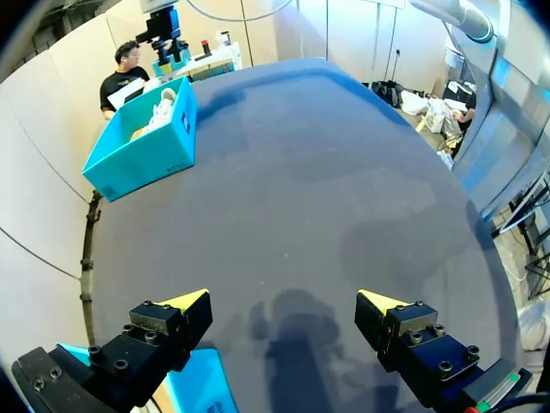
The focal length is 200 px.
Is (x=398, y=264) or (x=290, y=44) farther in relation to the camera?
(x=290, y=44)

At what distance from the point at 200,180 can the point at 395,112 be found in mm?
626

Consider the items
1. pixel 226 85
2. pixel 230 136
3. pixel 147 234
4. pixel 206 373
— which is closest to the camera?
pixel 206 373

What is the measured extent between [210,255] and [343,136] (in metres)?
0.416

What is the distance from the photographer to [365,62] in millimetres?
1770

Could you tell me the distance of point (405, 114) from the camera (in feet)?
5.967

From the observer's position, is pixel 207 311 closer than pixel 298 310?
Yes

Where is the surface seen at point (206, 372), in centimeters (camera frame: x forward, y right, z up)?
(22.9, -11.2, -25.9)

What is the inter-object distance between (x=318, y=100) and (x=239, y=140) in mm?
301

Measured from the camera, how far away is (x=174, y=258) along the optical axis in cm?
35.1

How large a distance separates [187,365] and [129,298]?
185 millimetres

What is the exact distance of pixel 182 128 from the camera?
442mm

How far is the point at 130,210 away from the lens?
0.431 meters

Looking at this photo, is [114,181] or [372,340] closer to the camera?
[372,340]

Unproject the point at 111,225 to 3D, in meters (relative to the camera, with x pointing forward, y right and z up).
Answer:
(0.416, -0.440, -0.044)

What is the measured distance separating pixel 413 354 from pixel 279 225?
0.325 m

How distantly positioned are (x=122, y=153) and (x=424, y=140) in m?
0.798

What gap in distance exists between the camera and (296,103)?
23.17 inches

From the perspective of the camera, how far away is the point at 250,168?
1.476 ft

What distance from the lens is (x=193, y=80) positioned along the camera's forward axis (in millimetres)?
1552

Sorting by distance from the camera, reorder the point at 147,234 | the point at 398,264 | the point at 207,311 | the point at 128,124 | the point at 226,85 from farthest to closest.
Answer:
the point at 226,85
the point at 128,124
the point at 147,234
the point at 398,264
the point at 207,311

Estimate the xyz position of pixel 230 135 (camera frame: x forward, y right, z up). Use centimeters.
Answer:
(52.9, -12.4, 19.5)

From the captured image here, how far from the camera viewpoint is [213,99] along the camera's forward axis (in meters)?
0.678
